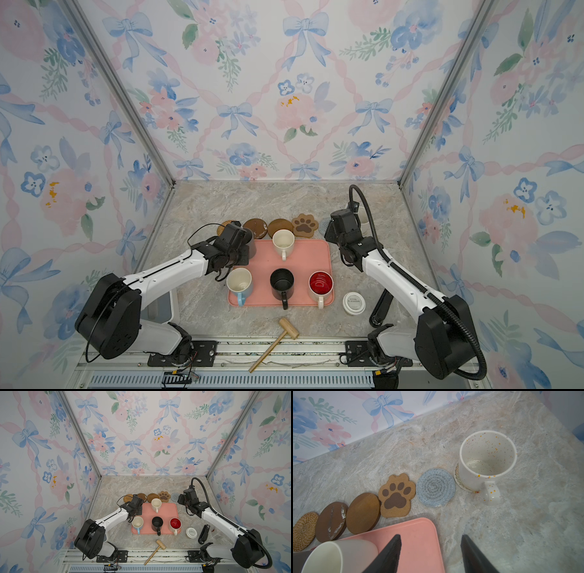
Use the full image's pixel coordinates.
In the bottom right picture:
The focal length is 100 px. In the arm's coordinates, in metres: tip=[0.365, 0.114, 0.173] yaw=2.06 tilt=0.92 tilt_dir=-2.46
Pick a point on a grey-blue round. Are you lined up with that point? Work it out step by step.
Grey-blue round: pixel (435, 486)
Going straight down, the gripper lands at: (445, 534)
Offset right in the picture ≈ -0.020 m
Offset up in the picture ≈ 0.108 m
Picture right, in the arm's axes = (cos(yaw), sin(yaw)) = (cos(2.06), sin(2.06)) = (-0.470, 0.883)
Picture up, in the arm's axes = (-sin(yaw), cos(yaw)) = (-0.883, -0.470)
Move = offset right * picture right + offset up * picture up = -0.020 * (-0.470, 0.883) + 0.108 * (-0.883, -0.470) = (-0.086, -0.068) m
Goal = tip + move = (0.365, 0.114) + (-0.086, -0.068) = (0.279, 0.046) m
Distance to move = sqrt((-0.086)^2 + (-0.068)^2) = 0.110 m
Lined up (within 0.02 m)? 0.110 >= 0.02, so no
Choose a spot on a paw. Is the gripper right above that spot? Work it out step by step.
Paw: pixel (397, 495)
Going straight down, the gripper lands at: (445, 534)
Offset right in the picture ≈ -0.133 m
Offset up in the picture ≈ 0.096 m
Picture right, in the arm's axes = (cos(yaw), sin(yaw)) = (cos(2.06), sin(2.06)) = (-0.470, 0.883)
Picture up, in the arm's axes = (-sin(yaw), cos(yaw)) = (-0.883, -0.470)
Move = offset right * picture right + offset up * picture up = -0.133 * (-0.470, 0.883) + 0.096 * (-0.883, -0.470) = (-0.022, -0.163) m
Goal = tip + move = (0.365, 0.114) + (-0.022, -0.163) = (0.343, -0.049) m
Distance to move = sqrt((-0.022)^2 + (-0.163)^2) = 0.164 m
Lined up (within 0.02 m)? 0.164 >= 0.02, so no
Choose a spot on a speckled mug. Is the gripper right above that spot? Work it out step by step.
Speckled mug: pixel (487, 458)
Going straight down, the gripper lands at: (445, 534)
Offset right in the picture ≈ 0.113 m
Offset up in the picture ≈ 0.154 m
Picture right, in the arm's axes = (cos(yaw), sin(yaw)) = (cos(2.06), sin(2.06)) = (-0.470, 0.883)
Picture up, in the arm's axes = (-sin(yaw), cos(yaw)) = (-0.883, -0.470)
Move = offset right * picture right + offset up * picture up = 0.113 * (-0.470, 0.883) + 0.154 * (-0.883, -0.470) = (-0.189, 0.027) m
Goal = tip + move = (0.365, 0.114) + (-0.189, 0.027) = (0.176, 0.141) m
Distance to move = sqrt((-0.189)^2 + 0.027^2) = 0.191 m
Lined up (within 0.02 m)? 0.191 >= 0.02, so no
